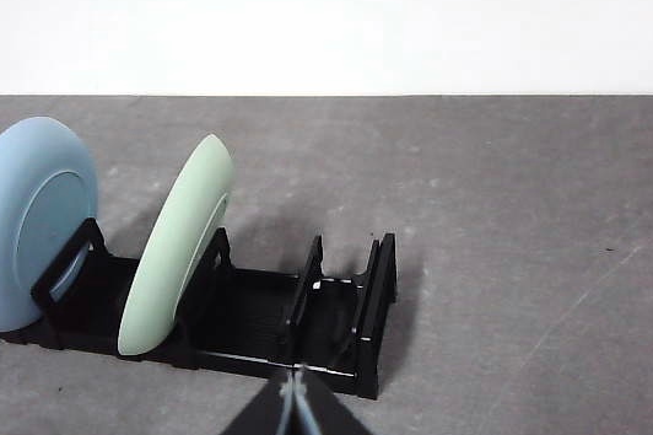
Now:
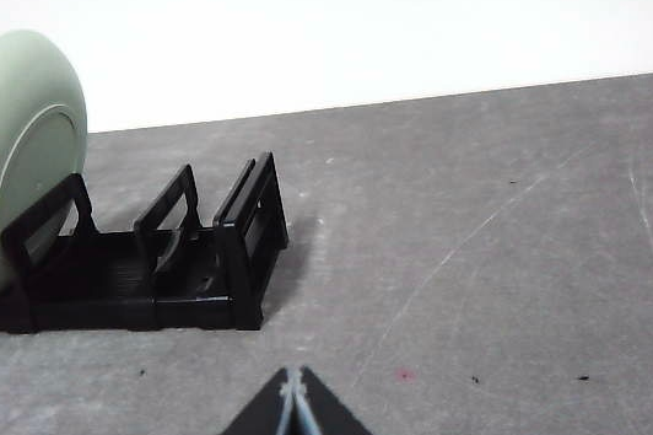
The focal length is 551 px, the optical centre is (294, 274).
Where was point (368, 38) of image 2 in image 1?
[484, 31]
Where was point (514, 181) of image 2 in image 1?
[611, 248]
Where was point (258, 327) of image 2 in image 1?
[375, 397]
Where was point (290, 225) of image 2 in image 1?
[398, 276]
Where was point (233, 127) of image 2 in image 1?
[336, 111]
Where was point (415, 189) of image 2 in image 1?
[515, 242]
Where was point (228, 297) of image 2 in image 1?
[355, 375]
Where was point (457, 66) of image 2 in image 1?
[572, 67]
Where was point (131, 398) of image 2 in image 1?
out of view
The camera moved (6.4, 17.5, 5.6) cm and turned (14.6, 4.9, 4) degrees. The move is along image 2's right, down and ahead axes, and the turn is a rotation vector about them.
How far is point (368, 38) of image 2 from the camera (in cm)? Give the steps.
Match in image 1: (484, 31)
Lens distortion: small
Corrected for the turn = (484, 31) rotated by (-14.6, -4.9, -4) degrees = (410, 179)
Shift in y = 179 - 38 = 141 px
Pixels from centre = 179 - 274 = -95 px
Depth = (focal length · move down - pixels from centre · move ahead) / shift = (551 · 17.5 - (-95) · 5.6) / 141 = (9642.5 - (-532)) / 141 = 10174.5 / 141 = 72.2 cm
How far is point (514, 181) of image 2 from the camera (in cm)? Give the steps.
Match in image 1: (611, 248)
Lens distortion: small
Corrected for the turn = (611, 248) rotated by (-14.6, -4.9, -4) degrees = (558, 368)
Shift in y = 368 - 181 = 187 px
Pixels from centre = 368 - 274 = 94 px
Depth = (focal length · move down - pixels from centre · move ahead) / shift = (551 · 17.5 - 94 · 5.6) / 187 = (9642.5 - 526.4) / 187 = 9116.1 / 187 = 48.7 cm
